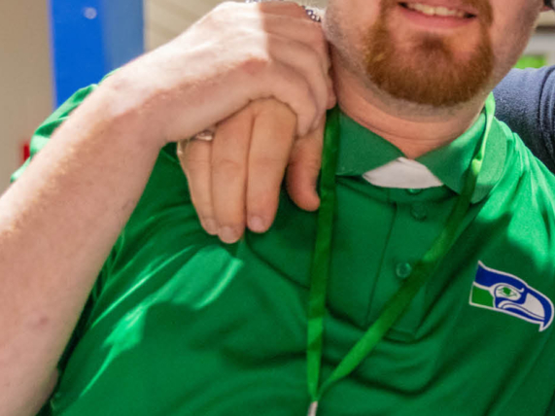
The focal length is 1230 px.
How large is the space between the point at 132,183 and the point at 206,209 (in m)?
0.09

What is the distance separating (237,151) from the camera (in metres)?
1.14

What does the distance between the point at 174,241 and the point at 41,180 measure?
186 mm

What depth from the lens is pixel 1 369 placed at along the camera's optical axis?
1.15 metres

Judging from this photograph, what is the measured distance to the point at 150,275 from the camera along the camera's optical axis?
4.13ft

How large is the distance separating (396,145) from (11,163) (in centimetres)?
794

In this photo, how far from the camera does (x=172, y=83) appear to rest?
1103 mm

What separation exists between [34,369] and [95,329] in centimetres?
10

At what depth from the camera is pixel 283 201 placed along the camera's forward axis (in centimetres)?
126

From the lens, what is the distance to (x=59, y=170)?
110 cm

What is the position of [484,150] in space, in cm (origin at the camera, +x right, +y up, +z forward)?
(22, 6, 129)

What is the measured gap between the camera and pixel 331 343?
1213 millimetres

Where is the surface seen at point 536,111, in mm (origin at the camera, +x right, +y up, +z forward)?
(337, 125, 1565)

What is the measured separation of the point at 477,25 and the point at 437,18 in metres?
0.04

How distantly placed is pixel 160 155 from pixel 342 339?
278mm

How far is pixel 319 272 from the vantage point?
47.4 inches

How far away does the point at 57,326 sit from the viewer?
116 centimetres

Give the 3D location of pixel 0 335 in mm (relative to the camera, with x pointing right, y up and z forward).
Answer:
(-230, -109, 1139)
